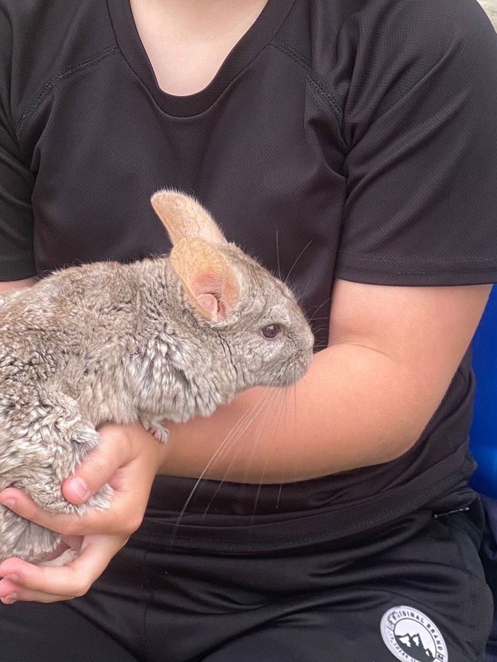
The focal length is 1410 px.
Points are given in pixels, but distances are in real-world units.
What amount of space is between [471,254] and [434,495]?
1.13 feet

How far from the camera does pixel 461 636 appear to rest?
1.86m

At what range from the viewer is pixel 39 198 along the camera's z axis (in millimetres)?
2056

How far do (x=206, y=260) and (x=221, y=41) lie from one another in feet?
1.22

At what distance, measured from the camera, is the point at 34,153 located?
204 centimetres

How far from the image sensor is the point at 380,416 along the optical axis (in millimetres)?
1877

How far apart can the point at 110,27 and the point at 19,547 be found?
74cm

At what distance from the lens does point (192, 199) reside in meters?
1.91

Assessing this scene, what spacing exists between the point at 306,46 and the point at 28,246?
530mm

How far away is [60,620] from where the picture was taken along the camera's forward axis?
193 cm

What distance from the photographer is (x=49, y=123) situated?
200cm

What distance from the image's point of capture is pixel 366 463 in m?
1.91

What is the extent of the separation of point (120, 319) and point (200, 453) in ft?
0.68

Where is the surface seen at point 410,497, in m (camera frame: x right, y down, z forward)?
(0.22, 0.23, 1.95)

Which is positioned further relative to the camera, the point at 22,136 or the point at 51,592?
the point at 22,136

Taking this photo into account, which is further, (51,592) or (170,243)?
(170,243)

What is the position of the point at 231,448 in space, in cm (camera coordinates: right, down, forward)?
(-2, 15, 188)

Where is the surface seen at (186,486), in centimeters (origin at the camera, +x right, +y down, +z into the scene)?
(-8, 21, 197)

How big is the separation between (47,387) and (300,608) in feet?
1.44

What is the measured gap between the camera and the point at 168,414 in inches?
76.4
